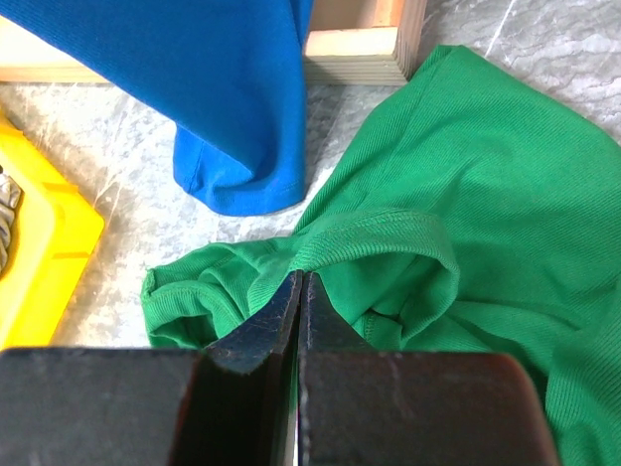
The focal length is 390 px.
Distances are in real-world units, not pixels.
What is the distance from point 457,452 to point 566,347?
0.654ft

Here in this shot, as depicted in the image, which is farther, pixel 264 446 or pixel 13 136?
pixel 13 136

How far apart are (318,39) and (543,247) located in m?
0.18

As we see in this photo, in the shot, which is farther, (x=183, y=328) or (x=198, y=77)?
(x=183, y=328)

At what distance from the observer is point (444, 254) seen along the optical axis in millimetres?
172

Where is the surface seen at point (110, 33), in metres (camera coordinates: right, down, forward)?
(-0.100, -0.100, 0.195)

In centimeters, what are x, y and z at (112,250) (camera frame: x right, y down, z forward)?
(-20.1, 1.8, 40.0)

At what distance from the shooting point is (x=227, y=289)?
0.27 metres

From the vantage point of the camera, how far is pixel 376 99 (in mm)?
280

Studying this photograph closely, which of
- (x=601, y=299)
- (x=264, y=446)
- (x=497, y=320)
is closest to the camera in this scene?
(x=264, y=446)

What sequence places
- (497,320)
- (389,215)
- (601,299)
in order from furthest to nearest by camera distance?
(497,320) > (601,299) > (389,215)

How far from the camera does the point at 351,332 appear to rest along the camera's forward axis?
0.09 m

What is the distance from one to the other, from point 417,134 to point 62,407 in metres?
0.24

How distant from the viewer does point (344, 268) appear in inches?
8.36

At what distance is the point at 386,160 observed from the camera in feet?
0.86

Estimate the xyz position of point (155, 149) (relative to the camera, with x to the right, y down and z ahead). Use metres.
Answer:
(-0.149, -0.080, 0.376)

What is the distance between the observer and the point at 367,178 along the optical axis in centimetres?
27.1

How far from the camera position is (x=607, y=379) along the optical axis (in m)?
0.16

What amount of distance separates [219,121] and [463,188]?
0.16 meters

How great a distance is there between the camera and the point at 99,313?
406 mm

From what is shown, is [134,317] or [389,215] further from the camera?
[134,317]

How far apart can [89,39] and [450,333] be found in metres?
0.25
